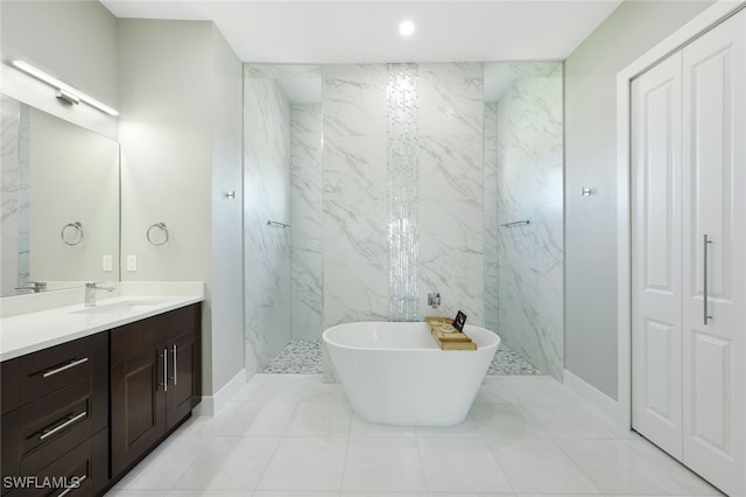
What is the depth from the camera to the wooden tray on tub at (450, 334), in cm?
245.1
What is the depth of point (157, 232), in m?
2.627
